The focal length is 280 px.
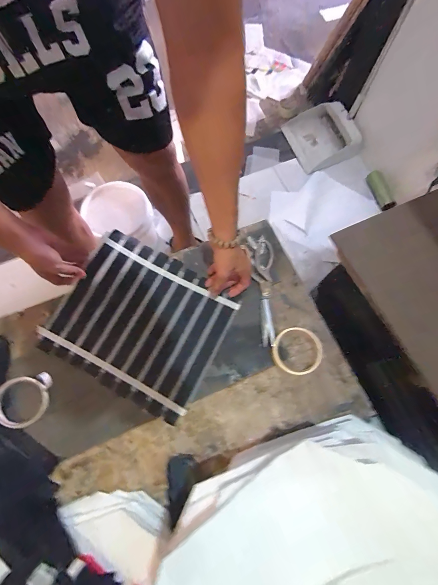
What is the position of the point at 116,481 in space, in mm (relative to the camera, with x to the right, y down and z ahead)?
(-178, 329, 487)

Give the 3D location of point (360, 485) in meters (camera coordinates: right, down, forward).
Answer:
(0.169, 0.230, 0.334)

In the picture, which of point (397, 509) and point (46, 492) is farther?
point (46, 492)

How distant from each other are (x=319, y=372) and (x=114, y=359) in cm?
40.4

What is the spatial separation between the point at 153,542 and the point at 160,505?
0.047 meters

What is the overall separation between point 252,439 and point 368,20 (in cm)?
129.9

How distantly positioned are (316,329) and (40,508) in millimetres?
577

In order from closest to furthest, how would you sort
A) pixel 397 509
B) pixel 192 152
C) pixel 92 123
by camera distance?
pixel 397 509, pixel 192 152, pixel 92 123

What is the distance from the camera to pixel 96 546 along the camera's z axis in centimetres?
44.2

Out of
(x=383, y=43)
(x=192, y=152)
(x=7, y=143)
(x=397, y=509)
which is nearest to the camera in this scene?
(x=397, y=509)

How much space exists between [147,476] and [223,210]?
47.3 cm

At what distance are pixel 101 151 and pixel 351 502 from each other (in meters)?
1.520

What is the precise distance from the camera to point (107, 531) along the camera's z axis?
45.6cm

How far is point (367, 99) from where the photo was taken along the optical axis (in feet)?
3.577

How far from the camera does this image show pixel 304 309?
22.87 inches

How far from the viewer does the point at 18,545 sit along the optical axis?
0.433 metres

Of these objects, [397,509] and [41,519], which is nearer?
[397,509]

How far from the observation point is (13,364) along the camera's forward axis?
1.814ft

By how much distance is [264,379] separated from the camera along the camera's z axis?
0.544m

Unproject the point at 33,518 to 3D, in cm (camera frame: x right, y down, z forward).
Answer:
(-30.2, 36.8, 45.5)

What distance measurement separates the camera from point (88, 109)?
543 millimetres

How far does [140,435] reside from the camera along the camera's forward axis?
0.517 meters

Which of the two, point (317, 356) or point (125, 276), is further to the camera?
point (125, 276)
